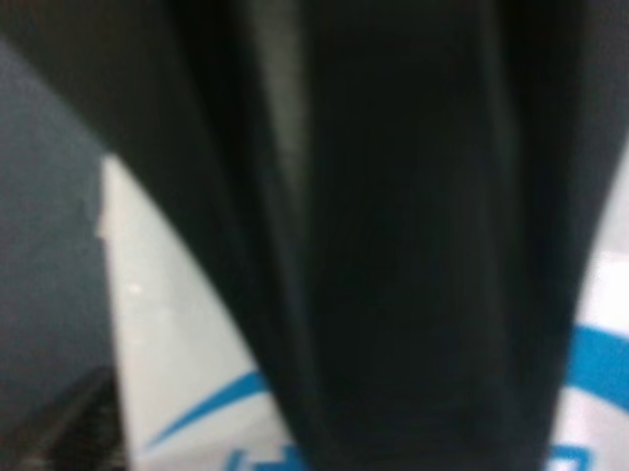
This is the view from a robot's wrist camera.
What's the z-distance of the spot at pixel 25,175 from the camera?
Approximately 12.7 in.

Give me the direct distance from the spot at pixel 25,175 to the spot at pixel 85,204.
Approximately 1.4 in.

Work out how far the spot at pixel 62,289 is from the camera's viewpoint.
Approximately 12.0 in.

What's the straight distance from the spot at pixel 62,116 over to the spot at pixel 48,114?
Approximately 0.3 in.

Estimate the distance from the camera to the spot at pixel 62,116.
Approximately 13.4 in.

